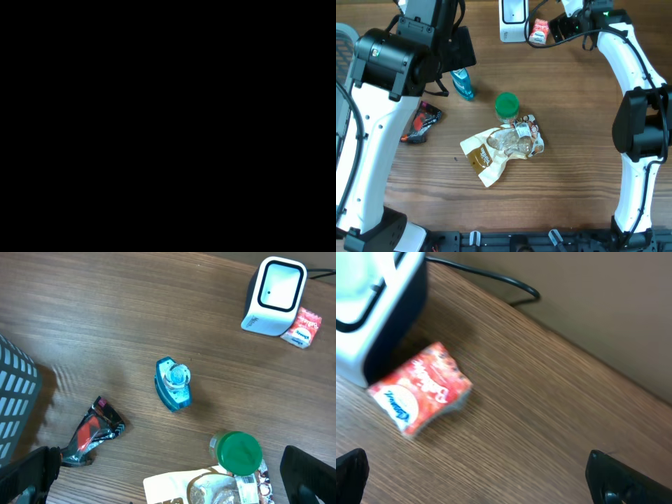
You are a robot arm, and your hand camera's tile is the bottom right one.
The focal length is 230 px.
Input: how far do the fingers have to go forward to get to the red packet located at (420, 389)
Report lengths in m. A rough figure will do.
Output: About 0.09 metres along the axis.
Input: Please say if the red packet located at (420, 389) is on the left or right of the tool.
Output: Left, judging by the image.
